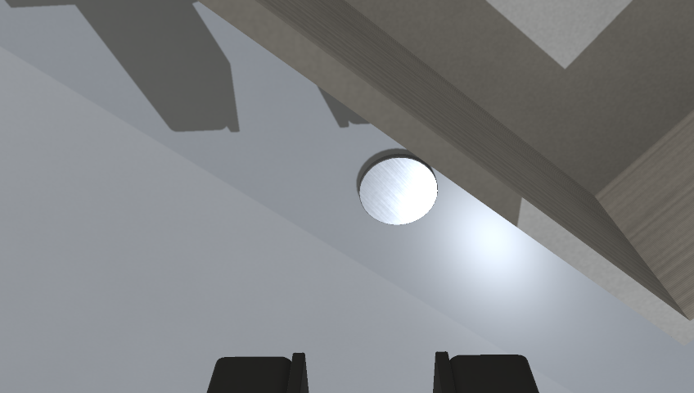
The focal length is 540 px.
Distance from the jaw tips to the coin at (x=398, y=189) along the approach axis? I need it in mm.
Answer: Close to 47 millimetres.
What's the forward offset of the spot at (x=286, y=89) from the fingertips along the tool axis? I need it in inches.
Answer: That'd be 2 inches.
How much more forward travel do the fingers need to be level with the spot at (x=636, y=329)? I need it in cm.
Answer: 5 centimetres more.
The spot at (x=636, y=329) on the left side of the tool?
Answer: No
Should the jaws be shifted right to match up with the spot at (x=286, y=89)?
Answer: No
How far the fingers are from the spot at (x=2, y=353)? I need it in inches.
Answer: Something like 5 inches.
